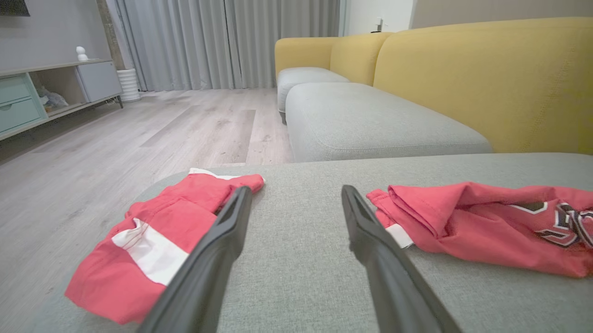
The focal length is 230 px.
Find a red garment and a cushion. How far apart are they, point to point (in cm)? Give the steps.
Red garment: at (464, 220), depth ~ 22.8 cm
Cushion: at (353, 123), depth ~ 71.9 cm
Difference in the image plane ~ 21.5 cm
Depth difference = 71.9 - 22.8 = 49.1 cm
Straight-line distance = sqrt(difference in the image plane**2 + depth difference**2) = sqrt(21.5**2 + 49.1**2) = 53.6 cm
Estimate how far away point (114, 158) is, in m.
1.343
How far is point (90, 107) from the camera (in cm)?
241.5
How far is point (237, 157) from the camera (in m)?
1.330
